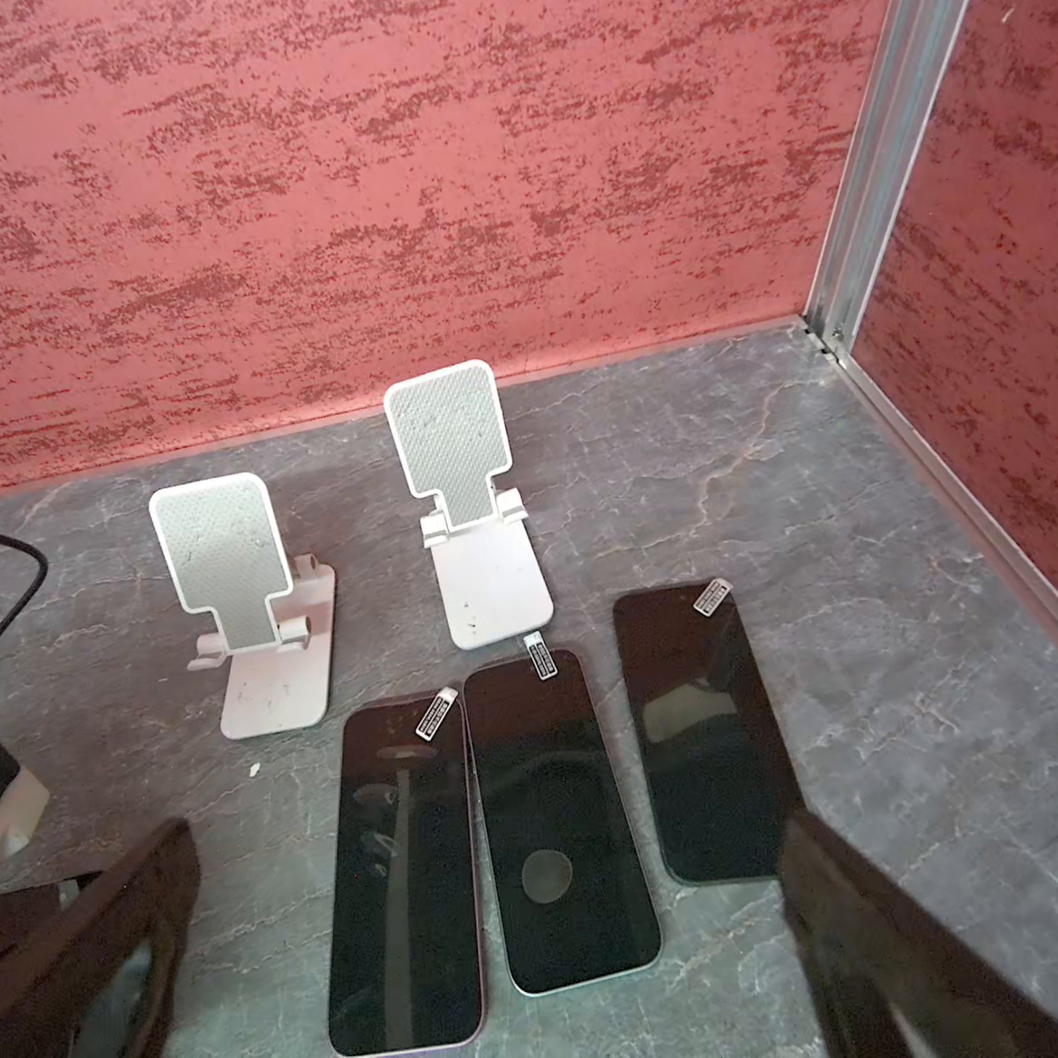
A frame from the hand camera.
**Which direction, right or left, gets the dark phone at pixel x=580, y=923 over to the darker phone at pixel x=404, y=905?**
left

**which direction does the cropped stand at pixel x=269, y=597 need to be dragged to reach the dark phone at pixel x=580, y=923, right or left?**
right

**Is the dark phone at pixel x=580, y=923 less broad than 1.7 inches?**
no

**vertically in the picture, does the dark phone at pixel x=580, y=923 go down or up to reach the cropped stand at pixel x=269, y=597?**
up

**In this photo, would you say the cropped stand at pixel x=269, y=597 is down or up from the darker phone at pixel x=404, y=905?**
up

